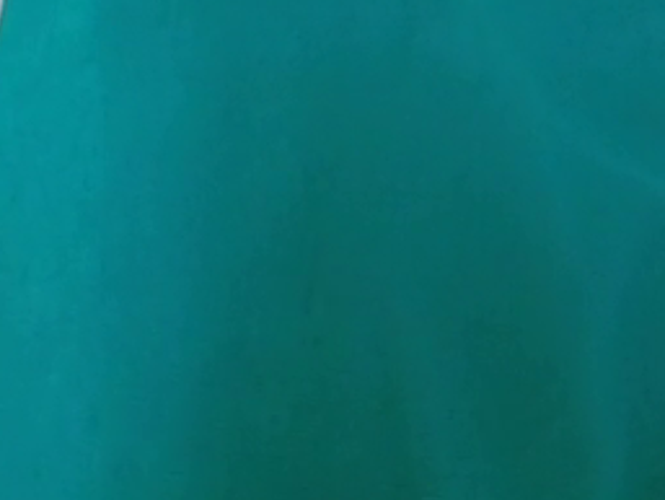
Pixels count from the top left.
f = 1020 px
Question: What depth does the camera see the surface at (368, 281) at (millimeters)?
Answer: Somewhere near 131 mm.

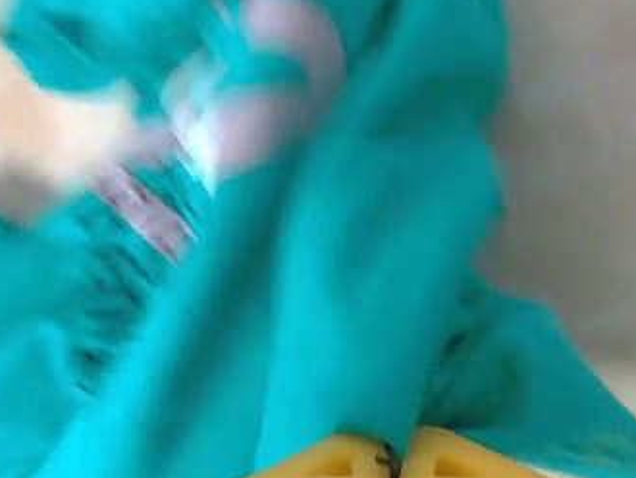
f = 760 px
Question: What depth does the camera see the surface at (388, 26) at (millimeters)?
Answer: Somewhere near 163 mm.

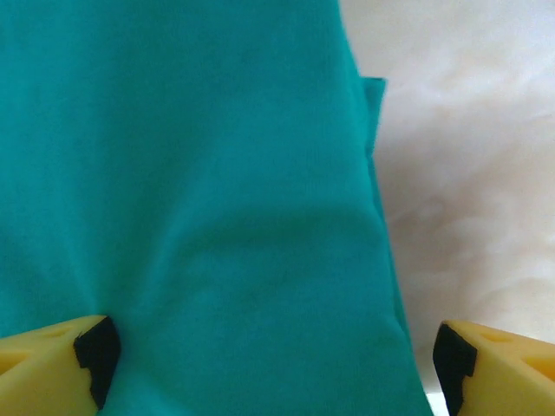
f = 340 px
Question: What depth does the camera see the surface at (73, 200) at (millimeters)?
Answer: Somewhere near 101 mm.

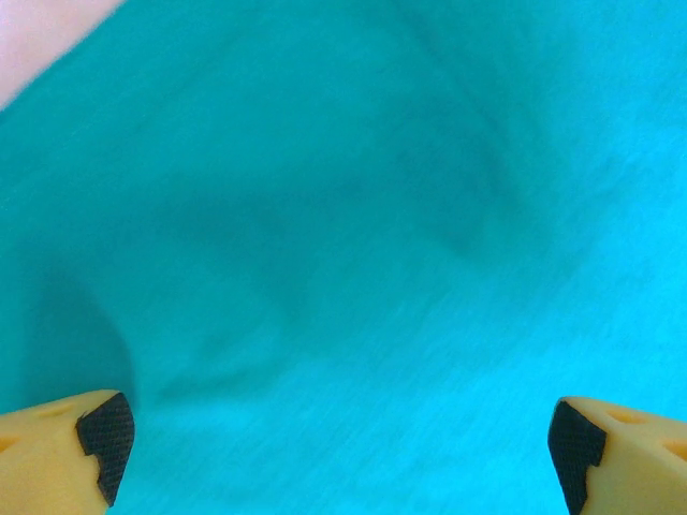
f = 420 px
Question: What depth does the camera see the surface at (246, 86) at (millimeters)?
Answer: Somewhere near 104 mm.

